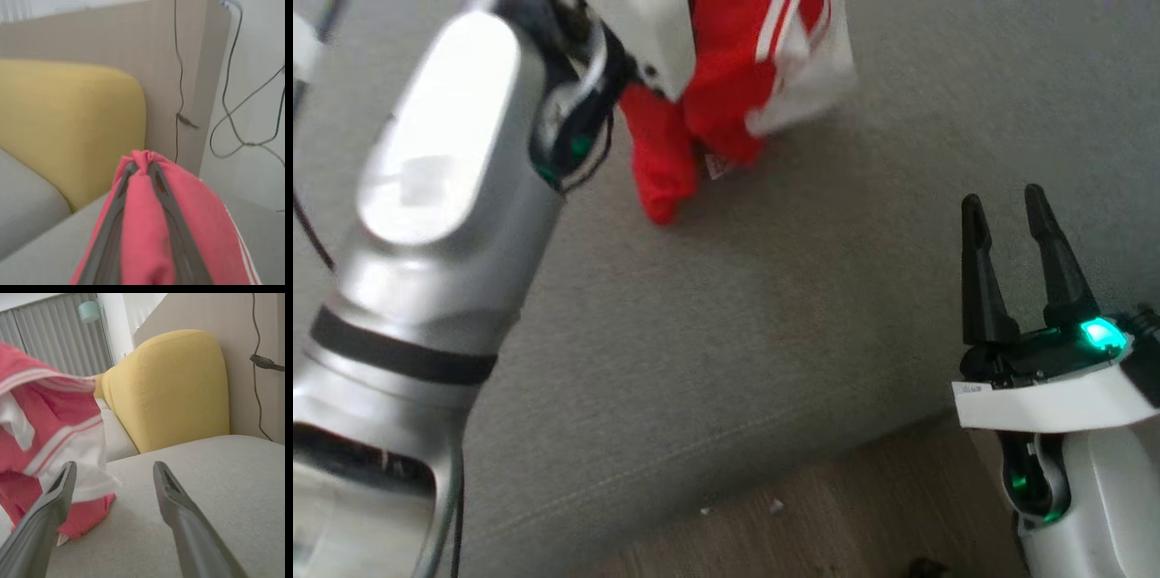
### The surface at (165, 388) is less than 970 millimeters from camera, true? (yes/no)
Yes.

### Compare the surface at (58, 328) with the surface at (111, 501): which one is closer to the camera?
The surface at (111, 501).

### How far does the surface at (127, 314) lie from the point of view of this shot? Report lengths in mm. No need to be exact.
1773 millimeters.

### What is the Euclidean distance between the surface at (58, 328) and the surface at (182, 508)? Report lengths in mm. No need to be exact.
4011 millimeters.

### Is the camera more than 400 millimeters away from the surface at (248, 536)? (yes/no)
No.

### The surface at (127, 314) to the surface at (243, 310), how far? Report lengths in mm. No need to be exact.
1461 millimeters.

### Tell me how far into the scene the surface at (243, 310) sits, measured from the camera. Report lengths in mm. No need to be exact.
572 millimeters.

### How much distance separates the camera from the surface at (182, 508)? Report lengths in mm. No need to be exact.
77 millimeters.

